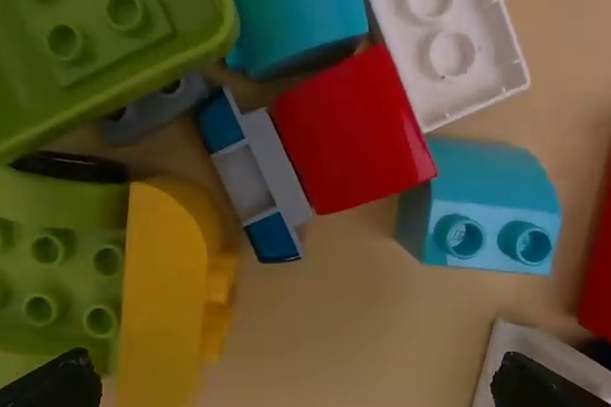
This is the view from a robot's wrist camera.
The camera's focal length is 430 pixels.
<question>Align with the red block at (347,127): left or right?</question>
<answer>Right for the red block at (347,127).</answer>
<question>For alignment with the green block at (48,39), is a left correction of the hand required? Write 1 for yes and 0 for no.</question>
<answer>1</answer>
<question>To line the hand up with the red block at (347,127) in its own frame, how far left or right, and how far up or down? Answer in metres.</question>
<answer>Aligning the claw with the red block at (347,127) in the tool frame takes 0.012 metres to the right and 0.048 metres up.</answer>
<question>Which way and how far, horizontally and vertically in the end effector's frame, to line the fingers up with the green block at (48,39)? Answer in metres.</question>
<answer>Go 0.058 metres to the left and 0.067 metres up.</answer>
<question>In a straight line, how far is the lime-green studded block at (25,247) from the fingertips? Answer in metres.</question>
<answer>My estimate: 0.075 metres.</answer>
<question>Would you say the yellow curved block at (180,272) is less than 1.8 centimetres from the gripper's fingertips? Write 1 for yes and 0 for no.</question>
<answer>0</answer>
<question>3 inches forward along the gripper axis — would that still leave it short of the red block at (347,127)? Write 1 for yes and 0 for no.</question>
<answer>0</answer>
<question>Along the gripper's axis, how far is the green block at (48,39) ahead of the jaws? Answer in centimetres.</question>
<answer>Close to 3.9 centimetres.</answer>
